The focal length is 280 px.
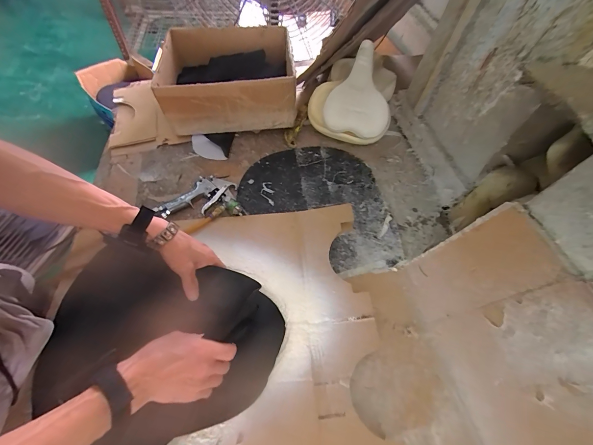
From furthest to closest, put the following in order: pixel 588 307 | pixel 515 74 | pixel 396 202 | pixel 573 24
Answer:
pixel 396 202, pixel 515 74, pixel 573 24, pixel 588 307

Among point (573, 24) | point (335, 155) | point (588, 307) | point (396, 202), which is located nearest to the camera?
point (588, 307)

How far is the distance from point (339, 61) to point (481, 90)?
16.53 inches

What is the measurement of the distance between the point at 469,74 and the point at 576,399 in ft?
1.935

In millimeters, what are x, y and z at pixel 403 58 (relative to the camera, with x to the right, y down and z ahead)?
(386, -593, 1009)

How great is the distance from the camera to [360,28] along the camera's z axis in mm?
704

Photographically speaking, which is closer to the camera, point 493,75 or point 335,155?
point 493,75

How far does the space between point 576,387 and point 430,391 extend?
0.194m

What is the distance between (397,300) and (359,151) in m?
0.402

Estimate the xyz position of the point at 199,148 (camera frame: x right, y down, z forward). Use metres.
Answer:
(-0.258, -0.197, 0.741)

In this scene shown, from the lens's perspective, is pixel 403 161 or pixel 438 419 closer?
pixel 438 419

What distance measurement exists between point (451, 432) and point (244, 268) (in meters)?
0.447

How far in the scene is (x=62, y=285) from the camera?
1.791 ft

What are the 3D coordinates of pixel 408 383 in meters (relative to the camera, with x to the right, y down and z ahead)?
(0.195, 0.280, 0.484)

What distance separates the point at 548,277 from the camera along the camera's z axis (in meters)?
0.385

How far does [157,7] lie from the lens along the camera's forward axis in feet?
6.751

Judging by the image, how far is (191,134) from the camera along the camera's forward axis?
715 mm

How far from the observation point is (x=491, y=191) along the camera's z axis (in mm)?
572

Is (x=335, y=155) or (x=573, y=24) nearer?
(x=573, y=24)

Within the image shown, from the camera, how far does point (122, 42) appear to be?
2156 millimetres

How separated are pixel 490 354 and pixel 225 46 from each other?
0.984 metres

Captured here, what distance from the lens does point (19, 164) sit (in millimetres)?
337

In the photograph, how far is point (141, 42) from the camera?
7.361ft
